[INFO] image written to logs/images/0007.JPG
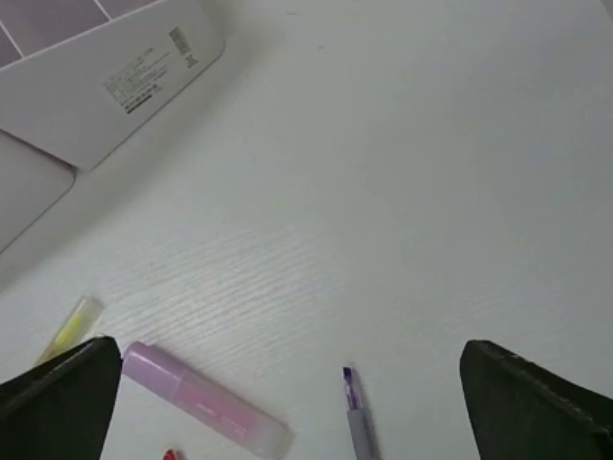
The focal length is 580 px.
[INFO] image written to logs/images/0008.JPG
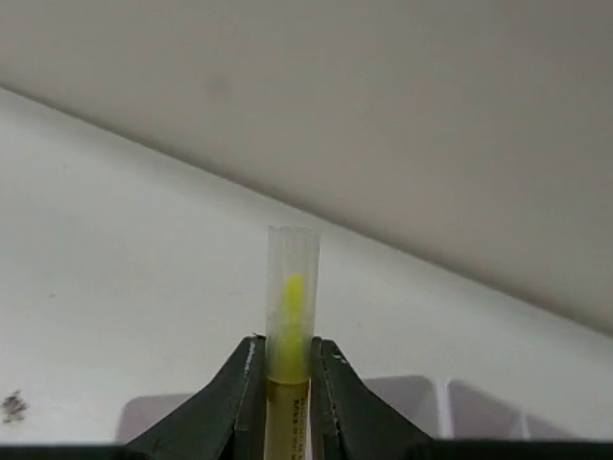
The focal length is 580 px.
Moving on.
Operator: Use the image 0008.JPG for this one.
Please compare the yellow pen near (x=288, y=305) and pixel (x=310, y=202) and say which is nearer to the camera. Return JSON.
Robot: {"answer": "yellow pen near (x=288, y=305)"}
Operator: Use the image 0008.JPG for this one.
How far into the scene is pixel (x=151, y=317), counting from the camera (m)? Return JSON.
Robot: {"answer_m": 0.41}
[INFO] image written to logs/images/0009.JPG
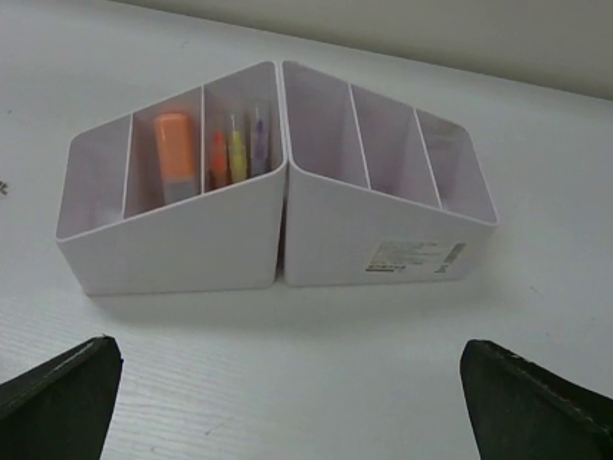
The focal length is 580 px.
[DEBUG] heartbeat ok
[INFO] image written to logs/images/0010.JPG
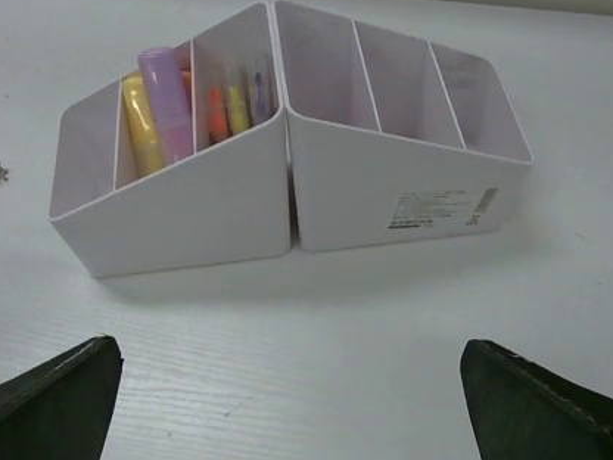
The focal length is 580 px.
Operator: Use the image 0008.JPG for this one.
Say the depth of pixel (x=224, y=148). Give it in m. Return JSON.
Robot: {"answer_m": 0.50}
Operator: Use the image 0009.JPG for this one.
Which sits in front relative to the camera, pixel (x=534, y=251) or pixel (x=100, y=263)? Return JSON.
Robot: {"answer": "pixel (x=100, y=263)"}
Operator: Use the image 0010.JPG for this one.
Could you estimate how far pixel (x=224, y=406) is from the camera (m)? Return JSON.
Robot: {"answer_m": 0.34}
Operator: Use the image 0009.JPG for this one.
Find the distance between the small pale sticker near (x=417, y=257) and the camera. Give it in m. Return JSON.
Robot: {"answer_m": 0.41}
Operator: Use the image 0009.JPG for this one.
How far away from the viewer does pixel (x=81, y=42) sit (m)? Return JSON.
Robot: {"answer_m": 0.58}
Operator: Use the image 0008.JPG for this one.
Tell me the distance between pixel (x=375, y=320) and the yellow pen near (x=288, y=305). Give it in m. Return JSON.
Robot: {"answer_m": 0.31}
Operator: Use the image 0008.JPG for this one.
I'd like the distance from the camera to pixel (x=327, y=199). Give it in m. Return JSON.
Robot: {"answer_m": 0.50}
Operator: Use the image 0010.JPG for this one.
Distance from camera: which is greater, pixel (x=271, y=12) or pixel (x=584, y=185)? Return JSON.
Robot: {"answer": "pixel (x=584, y=185)"}
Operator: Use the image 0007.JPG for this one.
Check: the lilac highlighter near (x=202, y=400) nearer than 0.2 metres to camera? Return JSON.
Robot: {"answer": false}
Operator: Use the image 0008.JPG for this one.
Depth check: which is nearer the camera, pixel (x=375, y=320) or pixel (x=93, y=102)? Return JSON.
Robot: {"answer": "pixel (x=375, y=320)"}
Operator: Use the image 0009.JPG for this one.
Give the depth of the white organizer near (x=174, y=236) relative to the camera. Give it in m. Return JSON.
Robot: {"answer_m": 0.36}
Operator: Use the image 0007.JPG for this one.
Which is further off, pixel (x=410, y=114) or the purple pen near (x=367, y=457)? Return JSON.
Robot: {"answer": "pixel (x=410, y=114)"}
